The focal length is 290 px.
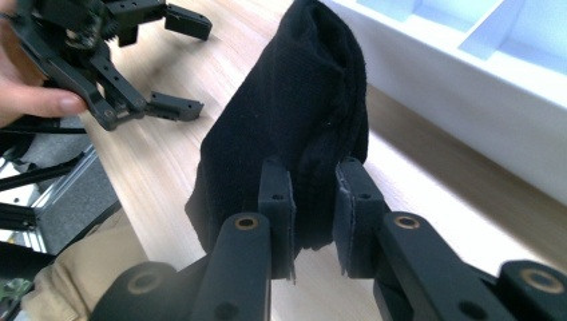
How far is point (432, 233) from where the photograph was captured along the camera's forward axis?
65mm

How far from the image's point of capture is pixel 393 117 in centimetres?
19.2

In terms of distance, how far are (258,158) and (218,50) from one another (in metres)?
0.209

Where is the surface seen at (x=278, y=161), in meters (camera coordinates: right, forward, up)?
(-0.001, 0.097, 0.000)

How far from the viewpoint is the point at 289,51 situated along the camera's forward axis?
8.8 cm

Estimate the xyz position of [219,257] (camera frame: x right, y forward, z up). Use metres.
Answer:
(-0.013, 0.059, -0.019)

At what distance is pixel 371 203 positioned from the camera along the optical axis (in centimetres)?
7.2

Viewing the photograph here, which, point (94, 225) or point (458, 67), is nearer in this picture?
point (458, 67)

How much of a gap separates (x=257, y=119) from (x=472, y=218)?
0.134 m

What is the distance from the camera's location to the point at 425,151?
0.178 meters

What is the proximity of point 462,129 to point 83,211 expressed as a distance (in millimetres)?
1502

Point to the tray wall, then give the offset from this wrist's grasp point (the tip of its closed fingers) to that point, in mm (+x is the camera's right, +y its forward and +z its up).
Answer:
(455,86), offset (65, 11, 40)

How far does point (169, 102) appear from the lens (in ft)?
0.745

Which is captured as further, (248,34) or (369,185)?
(248,34)

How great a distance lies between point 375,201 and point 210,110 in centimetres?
20.8

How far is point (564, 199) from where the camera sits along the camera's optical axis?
5.51 inches

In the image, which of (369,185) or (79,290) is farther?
(79,290)

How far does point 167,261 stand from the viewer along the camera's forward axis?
0.221 meters
